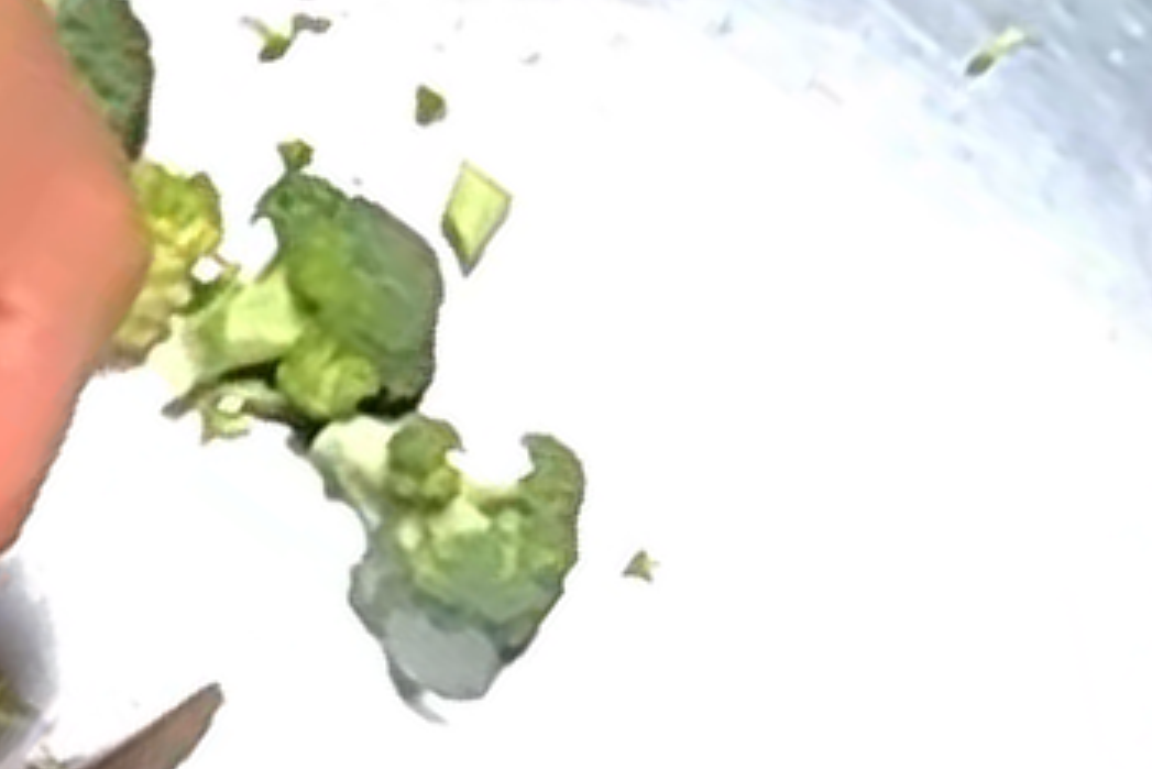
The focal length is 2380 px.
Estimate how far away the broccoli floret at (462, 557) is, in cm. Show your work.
Opposite edges: (421, 413), (421, 702)
Physical size ≈ 6.0 cm
Apparent size = 702 - 413 = 289 px
Depth = focal length · physical size / apparent size = 2380 · 6.0 / 289 = 49.4 cm
